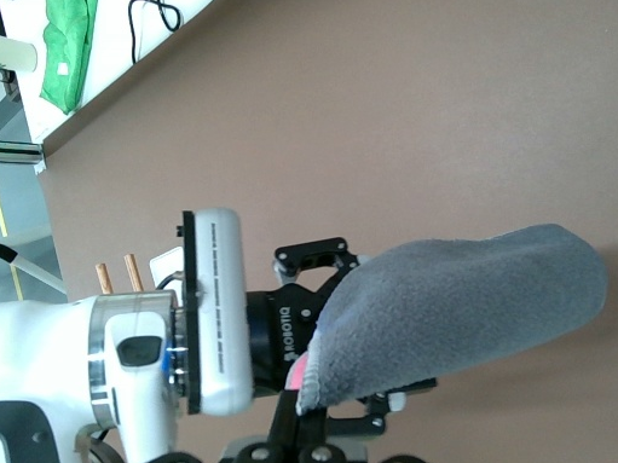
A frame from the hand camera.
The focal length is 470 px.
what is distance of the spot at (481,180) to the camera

0.551 metres.

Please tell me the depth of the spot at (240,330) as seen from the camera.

0.320 metres.

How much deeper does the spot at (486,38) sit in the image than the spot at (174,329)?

0.221 metres.

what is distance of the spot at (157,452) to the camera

0.289 metres.

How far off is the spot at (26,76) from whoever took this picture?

1.158 metres.

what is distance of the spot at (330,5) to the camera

0.659 metres.

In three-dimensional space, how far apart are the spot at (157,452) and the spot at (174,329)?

0.076 metres.

